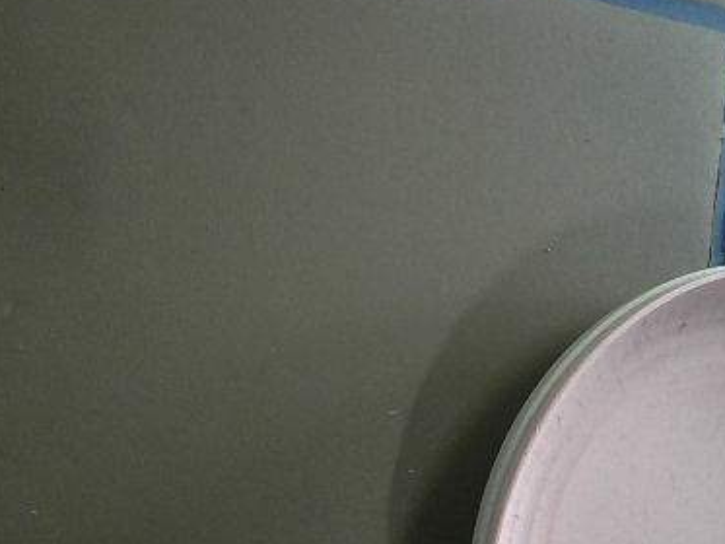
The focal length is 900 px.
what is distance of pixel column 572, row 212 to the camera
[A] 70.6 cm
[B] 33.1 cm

B

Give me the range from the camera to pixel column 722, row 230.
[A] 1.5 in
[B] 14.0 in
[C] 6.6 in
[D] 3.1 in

B

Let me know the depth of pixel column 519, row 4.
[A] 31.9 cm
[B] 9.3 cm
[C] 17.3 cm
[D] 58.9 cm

A

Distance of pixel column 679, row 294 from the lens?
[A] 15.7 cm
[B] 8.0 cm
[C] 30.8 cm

C

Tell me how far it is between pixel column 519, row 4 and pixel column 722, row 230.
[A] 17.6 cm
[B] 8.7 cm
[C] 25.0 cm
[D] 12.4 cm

D

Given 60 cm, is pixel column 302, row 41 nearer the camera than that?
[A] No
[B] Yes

B

